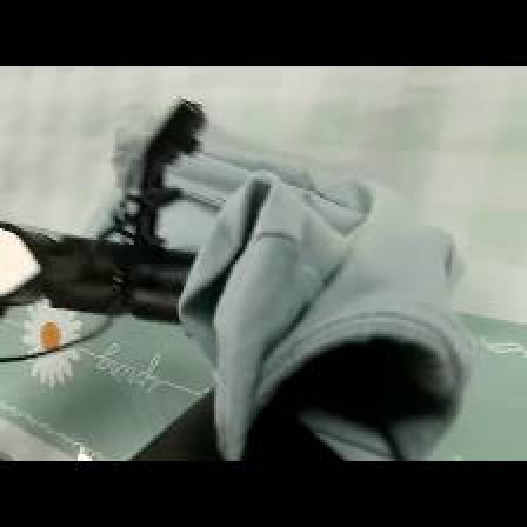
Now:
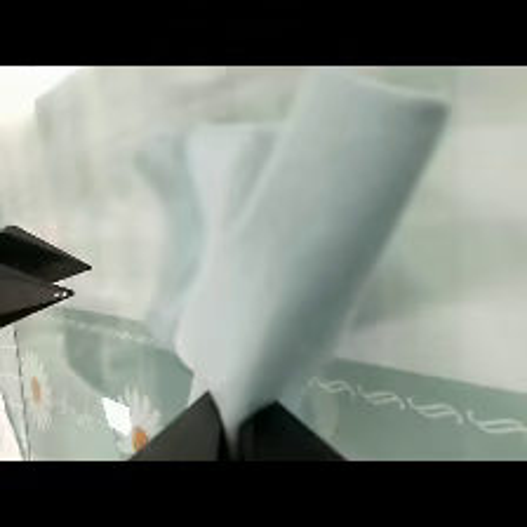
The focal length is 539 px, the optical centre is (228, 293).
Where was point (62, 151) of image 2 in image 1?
[29, 85]
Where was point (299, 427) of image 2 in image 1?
on the gripper
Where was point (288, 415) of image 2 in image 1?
on the gripper
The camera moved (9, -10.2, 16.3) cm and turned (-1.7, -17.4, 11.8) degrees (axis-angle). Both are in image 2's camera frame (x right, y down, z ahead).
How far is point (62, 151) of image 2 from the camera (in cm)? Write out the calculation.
In image 1: (29, 85)
Lens distortion: small
Without the rotation = (29, 85) rotated by (1.7, 17.4, -11.8) degrees = (162, 108)
Disparity in x = 162 - 62 = 100 px
Pixels from centre = 162 - 228 = -66 px
Depth = (focal length · move right - pixels from centre · move ahead) / disparity = (539 · 9 - (-66) · 16.3) / 100 = (4851 - (-1075.8)) / 100 = 5926.8 / 100 = 59.3 cm
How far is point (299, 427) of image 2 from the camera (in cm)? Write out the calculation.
In image 1: it moves with the camera, so can't triangulate
Depth ≈ 15.2 cm
